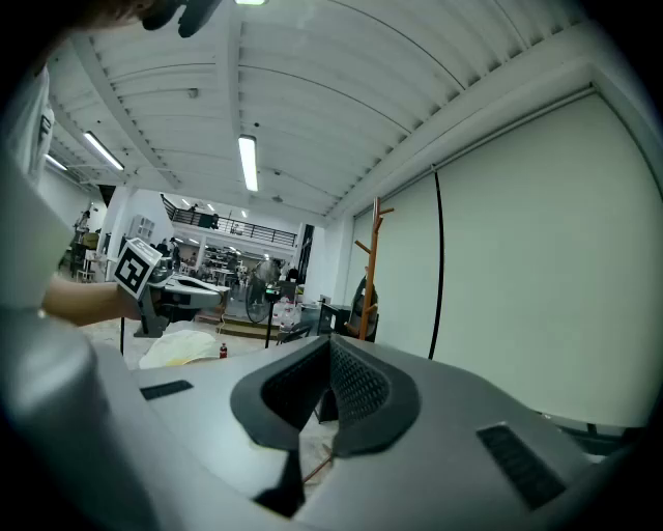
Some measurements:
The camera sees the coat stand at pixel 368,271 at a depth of 72.7 centimetres.
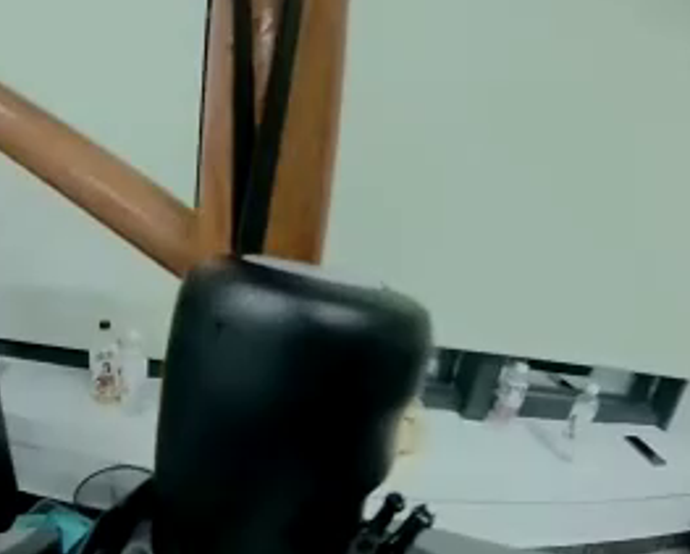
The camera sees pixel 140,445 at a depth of 74.9 centimetres.
